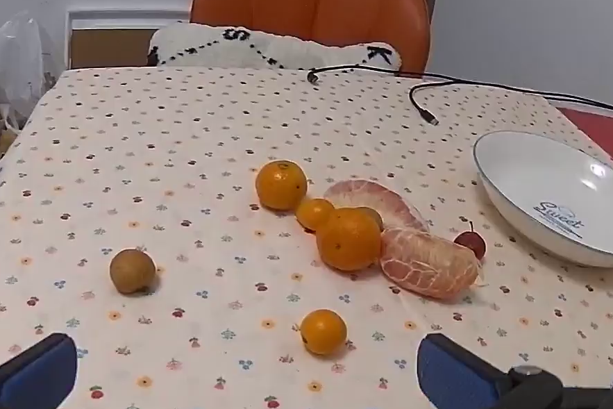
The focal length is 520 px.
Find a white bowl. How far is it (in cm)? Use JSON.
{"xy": [557, 194], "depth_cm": 45.5}
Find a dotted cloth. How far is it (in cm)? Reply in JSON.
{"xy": [198, 376], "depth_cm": 26.3}
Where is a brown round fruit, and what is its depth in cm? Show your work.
Position in the image: (133, 270)
Edge pixels: (109, 275), (154, 265)
Apparent size = √((154 - 109)² + (275 - 265)²) = 46 px
Physical size ≈ 2.8 cm
Depth = focal length · physical size / apparent size = 520 · 2.8 / 46 = 31.7 cm
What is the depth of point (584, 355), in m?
0.292
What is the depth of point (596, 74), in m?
1.088
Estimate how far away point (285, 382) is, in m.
0.265
